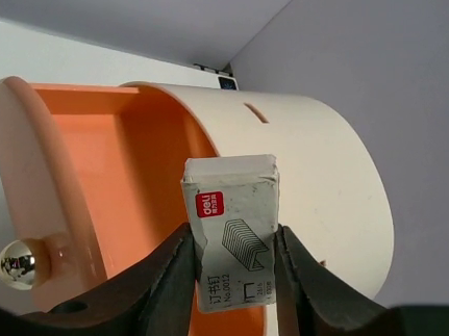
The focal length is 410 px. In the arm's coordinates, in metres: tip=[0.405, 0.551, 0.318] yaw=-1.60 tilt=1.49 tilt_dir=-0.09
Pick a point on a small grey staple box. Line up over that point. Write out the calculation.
Small grey staple box: pixel (229, 193)
Where the gripper would land: (236, 234)
Error right in the image ≈ -0.019 m
Error up in the image ≈ -0.001 m
Image right, in the arm's axes = (cos(yaw), sin(yaw)) = (cos(-1.60), sin(-1.60)) = (-0.029, -1.000)
Image up, in the arm's axes = (-sin(yaw), cos(yaw)) = (1.000, -0.029)
Move = error right × image right + error up × image up = -0.019 × (-0.029, -1.000) + (-0.001) × (1.000, -0.029) = (0.000, 0.019) m
Target = tip + move = (0.405, 0.551) + (0.000, 0.019) = (0.405, 0.570) m
Length of the move = √(0.000² + 0.019²) = 0.019 m
Lined up before the move (within 0.02 m)? 0.019 < 0.02, so yes
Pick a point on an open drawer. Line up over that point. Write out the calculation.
Open drawer: pixel (128, 173)
Where the gripper would land: (236, 234)
Error right in the image ≈ -0.007 m
Error up in the image ≈ 0.082 m
Image right, in the arm's axes = (cos(yaw), sin(yaw)) = (cos(-1.60), sin(-1.60)) = (-0.029, -1.000)
Image up, in the arm's axes = (-sin(yaw), cos(yaw)) = (1.000, -0.029)
Move = error right × image right + error up × image up = -0.007 × (-0.029, -1.000) + 0.082 × (1.000, -0.029) = (0.082, 0.005) m
Target = tip + move = (0.405, 0.551) + (0.082, 0.005) = (0.487, 0.556) m
Length of the move = √(0.082² + 0.005²) = 0.082 m
Lined up before the move (within 0.02 m)? 0.082 ≥ 0.02, so no
